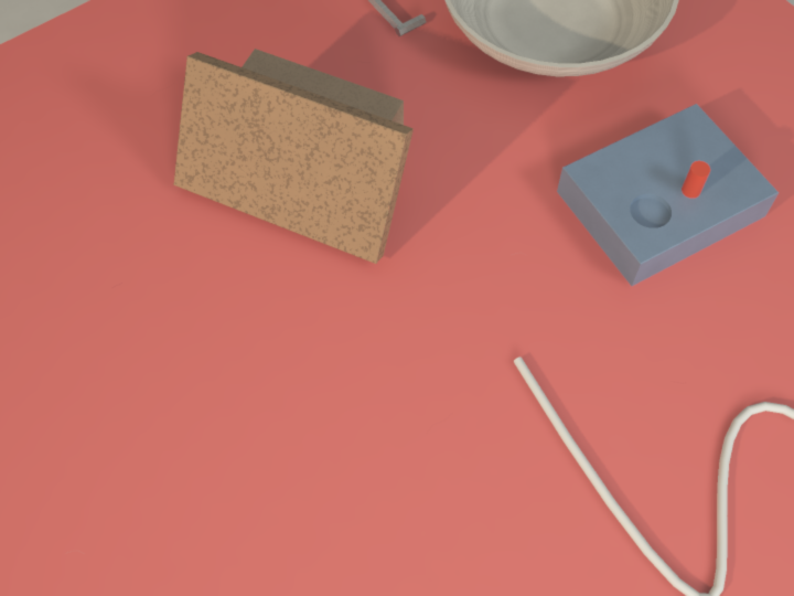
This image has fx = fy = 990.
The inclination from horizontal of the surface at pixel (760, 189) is 0°.
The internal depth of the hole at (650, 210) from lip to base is 0.4 centimeters.
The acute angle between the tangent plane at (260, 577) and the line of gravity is 90°.
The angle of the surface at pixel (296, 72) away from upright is 90°.
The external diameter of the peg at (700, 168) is 1.1 centimeters.
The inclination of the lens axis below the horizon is 60°.
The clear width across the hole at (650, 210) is 2.4 centimeters.
